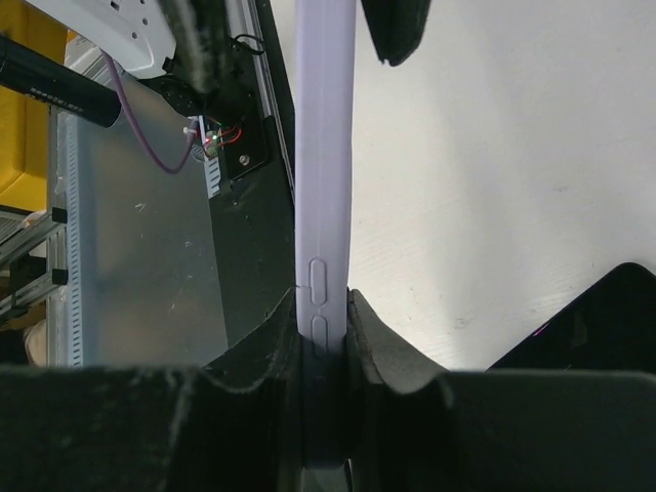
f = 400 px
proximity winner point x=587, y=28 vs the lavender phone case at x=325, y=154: the lavender phone case at x=325, y=154
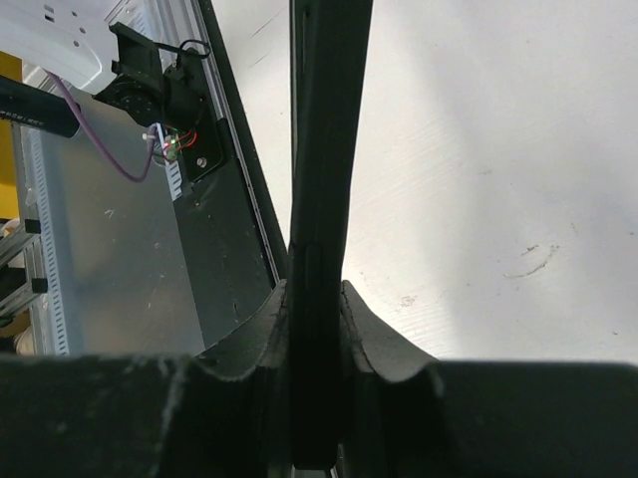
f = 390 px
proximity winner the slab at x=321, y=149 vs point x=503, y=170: the slab at x=321, y=149
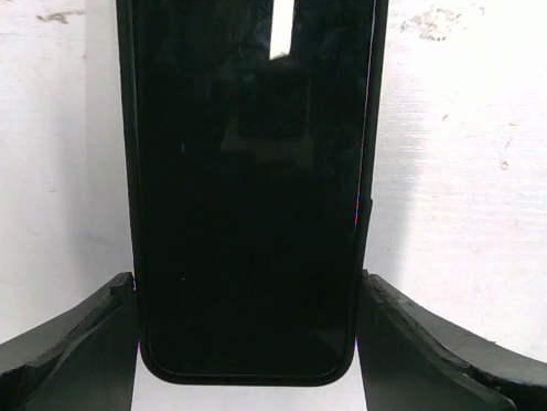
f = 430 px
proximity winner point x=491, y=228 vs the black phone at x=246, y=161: the black phone at x=246, y=161
